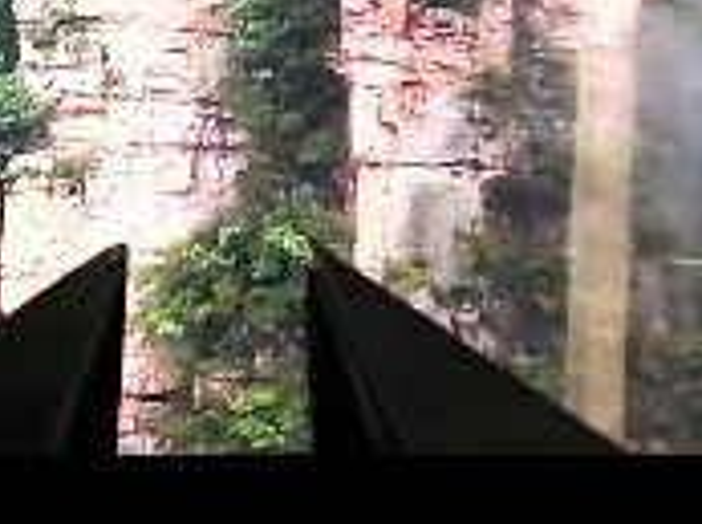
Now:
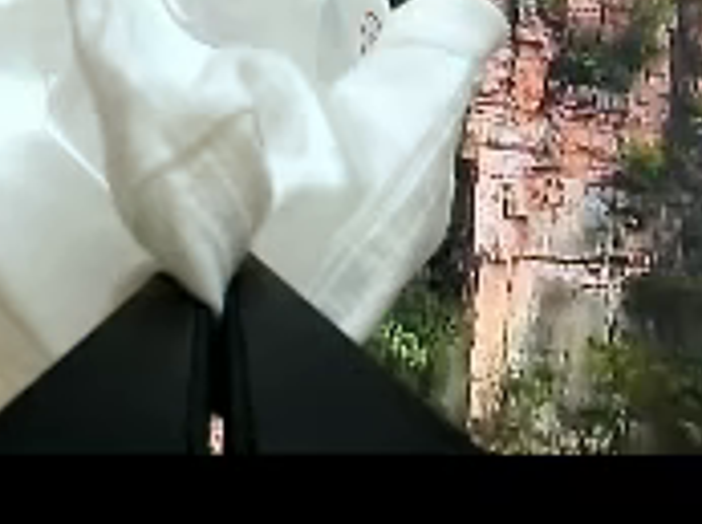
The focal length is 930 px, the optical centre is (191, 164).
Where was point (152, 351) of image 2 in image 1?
on the gripper
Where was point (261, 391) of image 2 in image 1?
on the gripper
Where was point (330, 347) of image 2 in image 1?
on the gripper
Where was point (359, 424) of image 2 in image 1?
on the gripper
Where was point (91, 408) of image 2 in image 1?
on the gripper
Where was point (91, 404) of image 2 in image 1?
on the gripper
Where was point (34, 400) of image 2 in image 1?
on the gripper
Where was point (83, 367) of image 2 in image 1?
on the gripper
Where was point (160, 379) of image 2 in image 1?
on the gripper
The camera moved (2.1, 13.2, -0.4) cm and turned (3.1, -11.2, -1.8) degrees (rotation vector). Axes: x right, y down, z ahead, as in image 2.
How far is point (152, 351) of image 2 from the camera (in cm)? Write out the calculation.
In image 1: it moves with the camera, so can't triangulate
Depth: about 12.1 cm
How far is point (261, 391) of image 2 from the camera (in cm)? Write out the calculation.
In image 1: it moves with the camera, so can't triangulate
Depth: about 11.3 cm
